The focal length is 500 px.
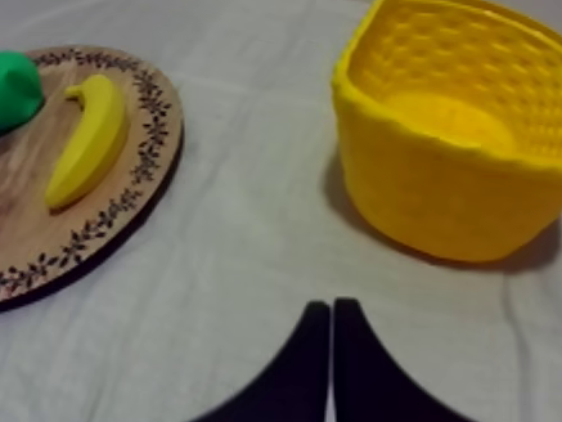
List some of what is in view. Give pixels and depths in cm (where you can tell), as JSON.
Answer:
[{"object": "pear", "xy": [5, 90], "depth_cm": 37.2}, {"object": "basket", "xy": [472, 139]}]

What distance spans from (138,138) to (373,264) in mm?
203

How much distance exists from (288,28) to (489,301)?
368mm

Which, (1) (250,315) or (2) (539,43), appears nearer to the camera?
(1) (250,315)

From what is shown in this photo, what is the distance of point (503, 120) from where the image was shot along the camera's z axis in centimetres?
41.8

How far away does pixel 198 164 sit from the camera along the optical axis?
0.380m

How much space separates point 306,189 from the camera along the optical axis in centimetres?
36.6

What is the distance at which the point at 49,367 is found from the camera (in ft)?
0.855

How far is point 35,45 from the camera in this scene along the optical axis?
1.638 feet

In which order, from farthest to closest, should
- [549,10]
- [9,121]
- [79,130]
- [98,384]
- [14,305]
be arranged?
1. [549,10]
2. [9,121]
3. [79,130]
4. [14,305]
5. [98,384]

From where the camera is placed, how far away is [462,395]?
261mm

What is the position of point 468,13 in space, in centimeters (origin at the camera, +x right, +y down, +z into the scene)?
(15.8, -17.2, 38.5)

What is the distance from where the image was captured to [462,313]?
29.8 cm

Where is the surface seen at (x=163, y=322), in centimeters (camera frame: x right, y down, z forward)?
(-7.1, 6.6, 28.8)

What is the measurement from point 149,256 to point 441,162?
7.53 inches

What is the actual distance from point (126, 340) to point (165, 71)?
0.280 metres

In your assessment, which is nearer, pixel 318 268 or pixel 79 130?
pixel 318 268

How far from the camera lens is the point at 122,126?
0.373 meters
